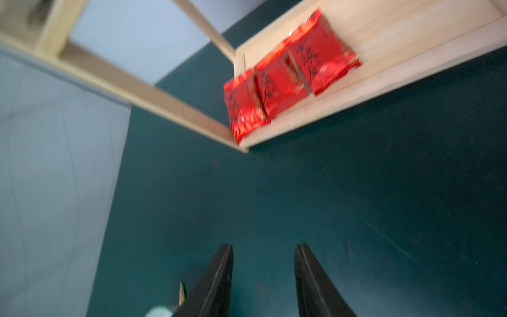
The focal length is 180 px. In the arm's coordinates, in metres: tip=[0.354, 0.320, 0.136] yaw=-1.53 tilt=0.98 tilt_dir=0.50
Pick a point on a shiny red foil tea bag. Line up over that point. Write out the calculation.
Shiny red foil tea bag: at (247, 115)
Spot straight below the gripper: (322, 243)
Error right in the picture ≈ -0.070 m
Error up in the picture ≈ 0.152 m
Picture right, in the arm's axes = (cos(yaw), sin(yaw)) = (cos(-1.53), sin(-1.53)) = (0.041, -0.999)
Picture up, in the arm's axes = (-sin(yaw), cos(yaw)) = (0.999, 0.041)
Move = error right * picture right + error up * picture up = -0.070 * (0.041, -0.999) + 0.152 * (0.999, 0.041) = (0.149, 0.076) m
New position = tip + move = (0.354, 0.320) + (0.149, 0.076) = (0.503, 0.396) m
Distance to move = sqrt(0.149^2 + 0.076^2) = 0.167 m
Lined up already (within 0.02 m)? 0.167 >= 0.02, so no
